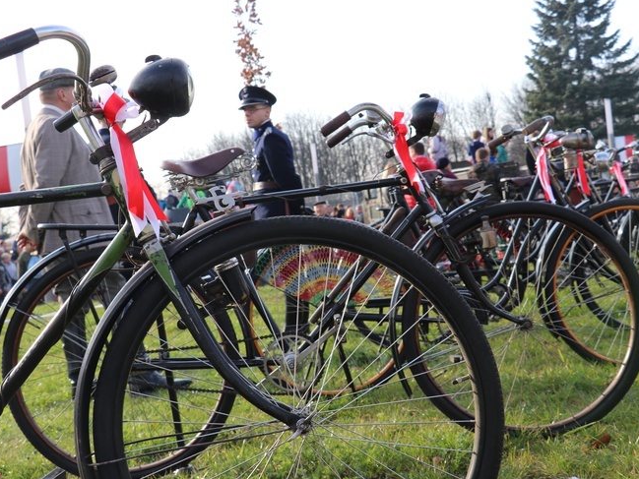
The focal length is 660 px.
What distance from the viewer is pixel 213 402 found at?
9.30 ft

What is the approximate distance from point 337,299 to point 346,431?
72 centimetres

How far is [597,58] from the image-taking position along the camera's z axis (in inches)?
1703

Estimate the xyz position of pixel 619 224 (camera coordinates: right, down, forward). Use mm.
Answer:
(1722, -85, 3758)

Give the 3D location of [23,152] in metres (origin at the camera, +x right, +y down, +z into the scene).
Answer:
(-1.91, -0.56, 4.25)

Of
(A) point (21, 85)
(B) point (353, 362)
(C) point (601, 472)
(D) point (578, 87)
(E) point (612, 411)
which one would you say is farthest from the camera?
(D) point (578, 87)

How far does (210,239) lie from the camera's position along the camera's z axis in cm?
168

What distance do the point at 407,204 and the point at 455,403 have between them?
1.13 m

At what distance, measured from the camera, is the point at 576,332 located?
126 inches

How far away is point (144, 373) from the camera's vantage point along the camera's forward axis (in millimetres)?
2523

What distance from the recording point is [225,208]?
244cm

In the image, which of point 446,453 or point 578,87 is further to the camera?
point 578,87

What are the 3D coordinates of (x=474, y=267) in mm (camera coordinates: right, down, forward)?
(782, 139, 3321)

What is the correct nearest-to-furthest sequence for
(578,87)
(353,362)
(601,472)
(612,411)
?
(601,472)
(612,411)
(353,362)
(578,87)

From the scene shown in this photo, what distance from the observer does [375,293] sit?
110 inches

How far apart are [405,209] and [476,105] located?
5717cm

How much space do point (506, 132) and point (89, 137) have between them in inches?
101

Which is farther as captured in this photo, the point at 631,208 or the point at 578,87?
the point at 578,87

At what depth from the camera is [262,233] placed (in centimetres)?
167

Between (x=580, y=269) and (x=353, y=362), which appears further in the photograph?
(x=353, y=362)

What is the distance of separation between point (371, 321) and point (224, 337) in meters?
1.20

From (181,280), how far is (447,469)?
1.30 metres

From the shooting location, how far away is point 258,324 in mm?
2520
